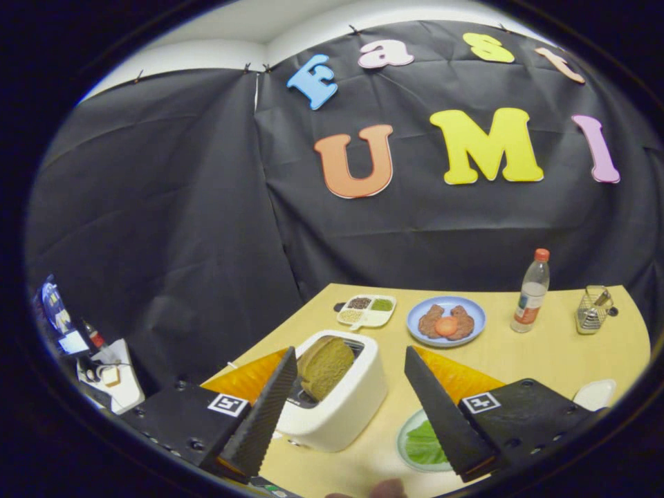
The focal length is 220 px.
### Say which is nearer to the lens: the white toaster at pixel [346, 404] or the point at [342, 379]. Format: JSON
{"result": "white toaster at pixel [346, 404]"}

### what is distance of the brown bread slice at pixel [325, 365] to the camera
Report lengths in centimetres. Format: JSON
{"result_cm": 23}

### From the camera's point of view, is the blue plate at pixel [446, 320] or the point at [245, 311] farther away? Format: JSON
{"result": "point at [245, 311]"}

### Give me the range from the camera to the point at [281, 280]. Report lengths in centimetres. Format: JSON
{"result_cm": 107}

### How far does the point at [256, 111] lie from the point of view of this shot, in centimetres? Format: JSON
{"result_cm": 88}

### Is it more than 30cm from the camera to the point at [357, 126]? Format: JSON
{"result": true}

